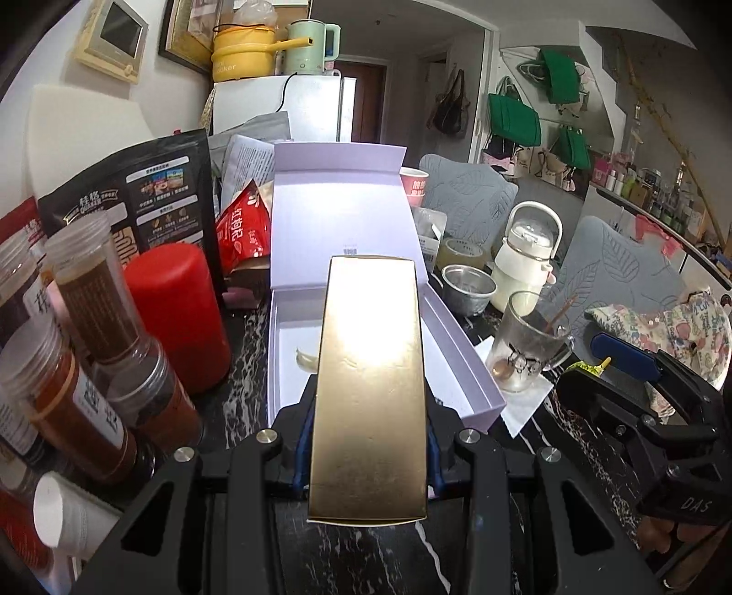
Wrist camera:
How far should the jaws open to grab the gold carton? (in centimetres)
3.4 centimetres.

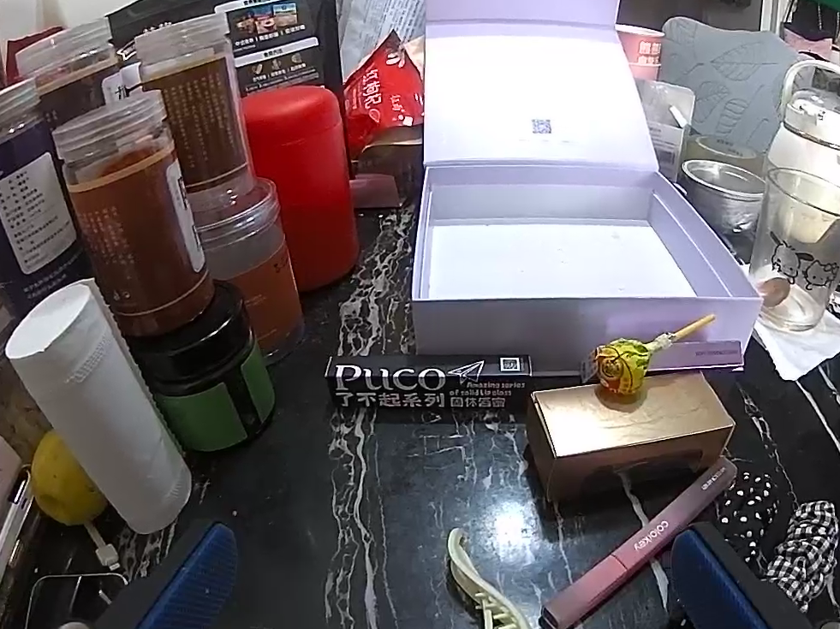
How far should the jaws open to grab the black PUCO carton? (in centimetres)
3.0 centimetres.

